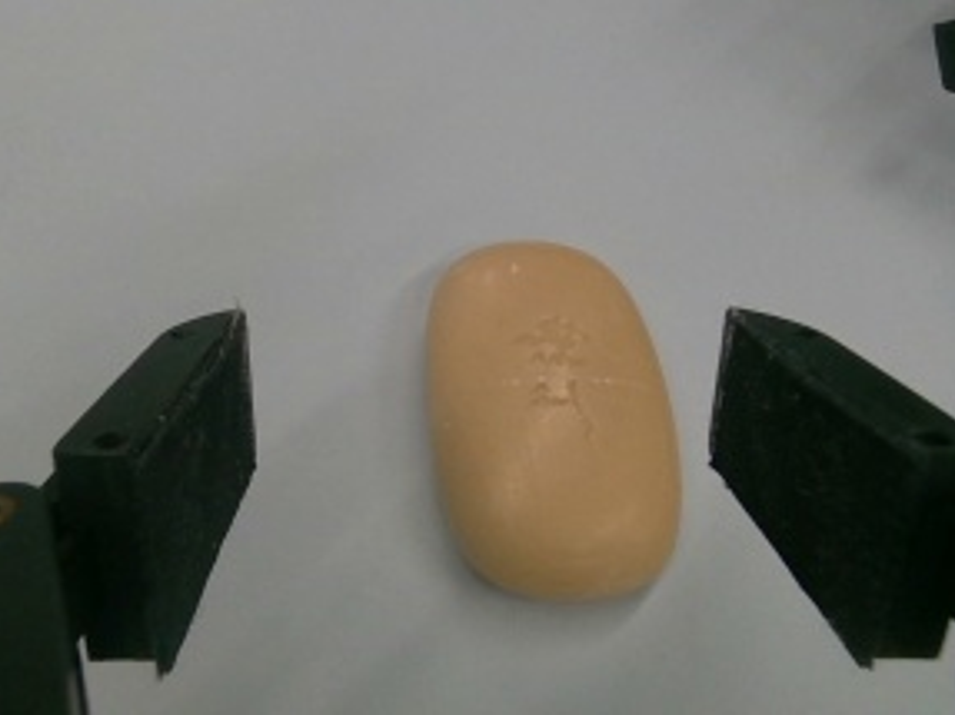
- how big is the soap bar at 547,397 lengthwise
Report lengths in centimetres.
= 8.7
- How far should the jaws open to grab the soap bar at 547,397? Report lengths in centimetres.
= 5.4
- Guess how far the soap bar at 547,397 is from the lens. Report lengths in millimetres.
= 161
